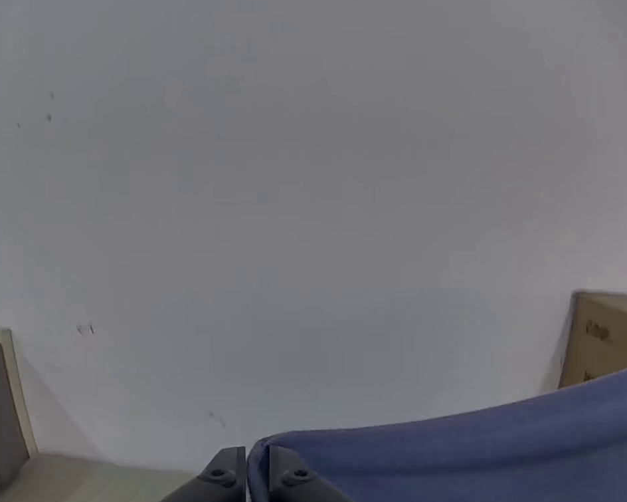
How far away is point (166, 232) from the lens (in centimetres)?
79.6

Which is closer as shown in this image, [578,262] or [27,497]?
[27,497]

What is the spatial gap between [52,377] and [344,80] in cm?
104.6

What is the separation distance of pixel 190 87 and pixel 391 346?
2.437 ft

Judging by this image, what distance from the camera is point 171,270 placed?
31.61 inches

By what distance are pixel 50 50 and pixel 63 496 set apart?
1153 millimetres

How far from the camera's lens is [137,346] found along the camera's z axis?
2.666 ft

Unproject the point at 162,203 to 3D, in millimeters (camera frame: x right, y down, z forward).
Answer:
(-332, -110, 790)

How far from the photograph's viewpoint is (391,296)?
0.83 meters

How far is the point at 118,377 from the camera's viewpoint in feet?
2.68

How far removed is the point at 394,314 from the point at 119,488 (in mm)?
794

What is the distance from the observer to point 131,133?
774 millimetres

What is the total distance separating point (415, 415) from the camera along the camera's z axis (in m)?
0.86

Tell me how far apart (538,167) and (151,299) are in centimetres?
97.8

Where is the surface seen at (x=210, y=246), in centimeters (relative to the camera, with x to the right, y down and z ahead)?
(-22.3, -1.2, 80.2)

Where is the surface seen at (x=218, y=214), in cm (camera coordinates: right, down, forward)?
(-20.5, -8.1, 79.8)

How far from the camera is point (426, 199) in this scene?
0.82 m

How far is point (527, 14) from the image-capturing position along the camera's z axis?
790 mm

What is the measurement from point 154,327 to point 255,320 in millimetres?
242
